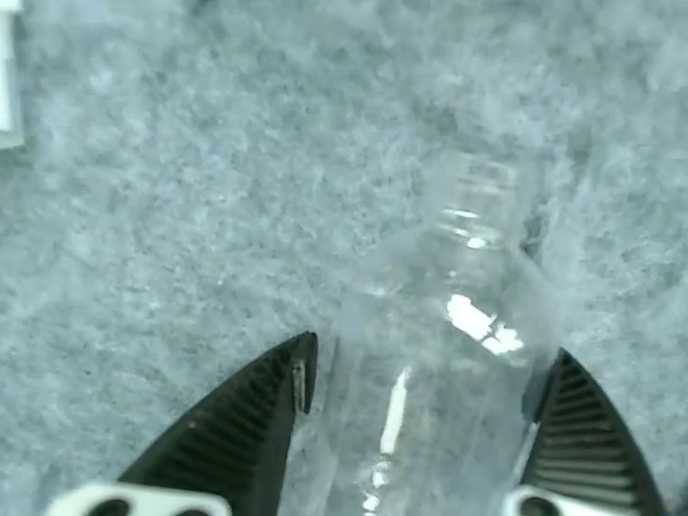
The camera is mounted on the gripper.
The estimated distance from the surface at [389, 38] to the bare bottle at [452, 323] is 0.063 m.
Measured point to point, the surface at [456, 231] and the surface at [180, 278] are 0.066 m apart.
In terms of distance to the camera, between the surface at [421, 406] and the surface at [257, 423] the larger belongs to the surface at [421, 406].
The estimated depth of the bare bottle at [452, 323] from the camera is 0.112 m.
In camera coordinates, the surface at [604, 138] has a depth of 0.105 m.
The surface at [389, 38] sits 0.099 m from the camera.
